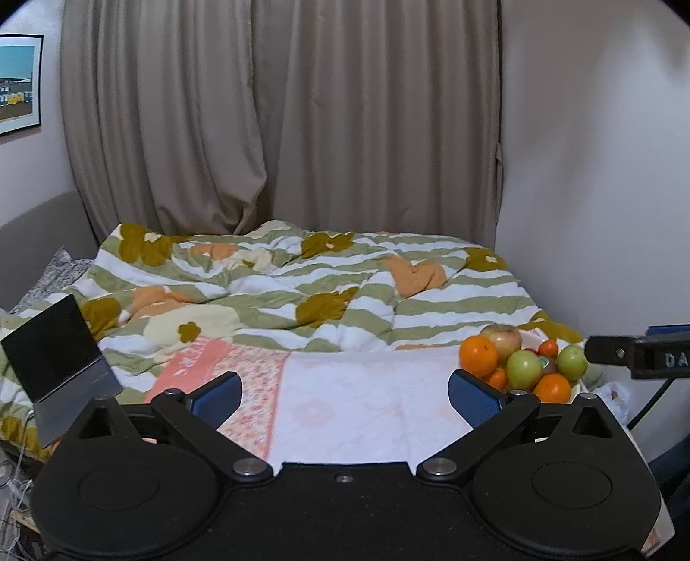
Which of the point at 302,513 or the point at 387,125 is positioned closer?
the point at 302,513

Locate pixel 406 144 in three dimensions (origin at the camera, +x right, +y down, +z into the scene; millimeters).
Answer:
(282, -723, 1348)

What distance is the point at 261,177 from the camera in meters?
1.28

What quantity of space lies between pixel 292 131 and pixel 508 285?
42.70 inches

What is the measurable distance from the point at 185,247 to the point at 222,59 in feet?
2.69

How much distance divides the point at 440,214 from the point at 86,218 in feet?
6.20

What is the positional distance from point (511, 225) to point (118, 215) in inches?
75.99

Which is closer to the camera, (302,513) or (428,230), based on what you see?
(302,513)

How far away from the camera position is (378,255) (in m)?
1.20

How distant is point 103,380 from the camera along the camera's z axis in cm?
66.0

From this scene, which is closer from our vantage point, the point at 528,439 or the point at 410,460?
the point at 528,439

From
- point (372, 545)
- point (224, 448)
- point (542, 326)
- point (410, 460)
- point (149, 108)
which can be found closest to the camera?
point (372, 545)

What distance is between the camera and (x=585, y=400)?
8.0cm

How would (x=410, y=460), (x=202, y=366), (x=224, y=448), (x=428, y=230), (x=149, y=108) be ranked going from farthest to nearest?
1. (x=428, y=230)
2. (x=149, y=108)
3. (x=202, y=366)
4. (x=410, y=460)
5. (x=224, y=448)

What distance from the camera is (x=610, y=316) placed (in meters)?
0.74

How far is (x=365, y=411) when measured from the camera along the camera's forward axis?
1.343 ft

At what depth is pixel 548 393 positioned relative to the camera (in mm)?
355

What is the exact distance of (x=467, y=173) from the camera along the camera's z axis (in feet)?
4.66

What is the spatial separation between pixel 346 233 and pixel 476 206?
0.68 meters

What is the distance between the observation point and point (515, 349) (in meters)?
0.42

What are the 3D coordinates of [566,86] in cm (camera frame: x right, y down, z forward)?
(76.7, -74.6, 73.2)

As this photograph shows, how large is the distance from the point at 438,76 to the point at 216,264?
1.26 m

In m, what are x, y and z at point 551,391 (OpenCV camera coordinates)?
(0.274, 0.120, 0.355)
